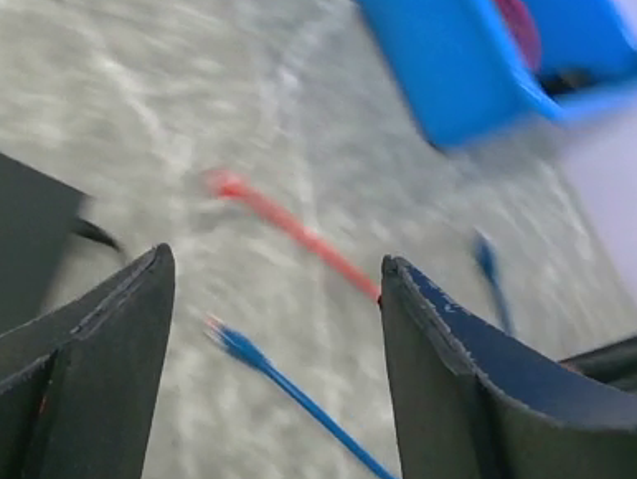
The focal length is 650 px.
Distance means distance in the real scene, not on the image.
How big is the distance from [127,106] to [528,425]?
0.387 m

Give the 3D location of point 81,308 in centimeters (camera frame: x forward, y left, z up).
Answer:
(10.6, 3.9, -1.1)

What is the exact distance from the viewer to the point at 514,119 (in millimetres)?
531

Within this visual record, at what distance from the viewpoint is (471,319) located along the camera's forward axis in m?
0.106

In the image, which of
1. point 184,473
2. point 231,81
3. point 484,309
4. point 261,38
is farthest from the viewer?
point 484,309

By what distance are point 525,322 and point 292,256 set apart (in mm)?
258

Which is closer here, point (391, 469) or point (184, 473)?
point (184, 473)

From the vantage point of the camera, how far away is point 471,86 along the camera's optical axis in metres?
0.536

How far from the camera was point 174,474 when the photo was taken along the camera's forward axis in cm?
34.3

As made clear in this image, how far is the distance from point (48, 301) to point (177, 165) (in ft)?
0.442

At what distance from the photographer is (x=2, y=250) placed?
0.302 m

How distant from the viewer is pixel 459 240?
1.889 feet

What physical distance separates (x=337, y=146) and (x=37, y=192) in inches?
10.12

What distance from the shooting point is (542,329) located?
60.6cm

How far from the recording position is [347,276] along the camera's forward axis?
18.60 inches

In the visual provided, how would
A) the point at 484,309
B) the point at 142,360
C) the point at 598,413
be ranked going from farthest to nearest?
the point at 484,309
the point at 142,360
the point at 598,413

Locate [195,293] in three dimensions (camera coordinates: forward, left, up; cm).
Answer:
(38.9, 7.4, -3.2)

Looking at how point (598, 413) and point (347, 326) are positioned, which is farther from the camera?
point (347, 326)

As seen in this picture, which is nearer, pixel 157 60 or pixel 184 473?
pixel 184 473

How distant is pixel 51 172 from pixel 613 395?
0.340m

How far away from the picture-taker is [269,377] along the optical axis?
40.1 centimetres

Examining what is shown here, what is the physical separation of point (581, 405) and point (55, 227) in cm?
30.0

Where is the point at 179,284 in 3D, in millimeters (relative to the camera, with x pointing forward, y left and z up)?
(384, 83, -27)
